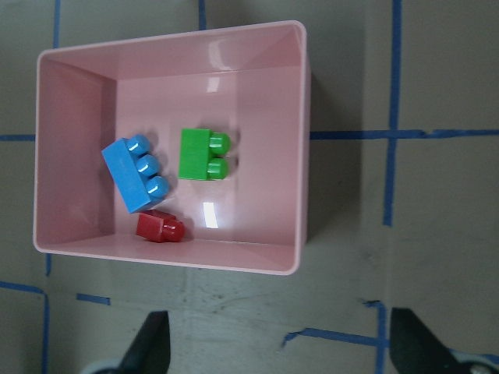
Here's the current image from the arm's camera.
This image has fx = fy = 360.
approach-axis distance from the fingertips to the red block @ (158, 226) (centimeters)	30.2
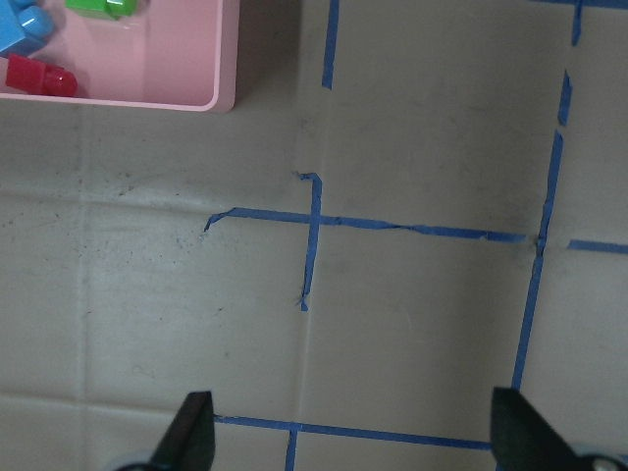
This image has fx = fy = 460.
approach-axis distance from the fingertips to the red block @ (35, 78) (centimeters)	29.8
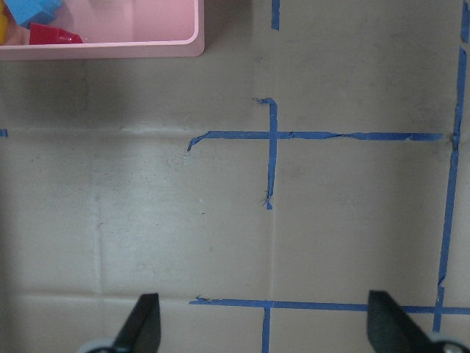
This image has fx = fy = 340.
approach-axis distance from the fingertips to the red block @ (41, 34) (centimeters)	28.8
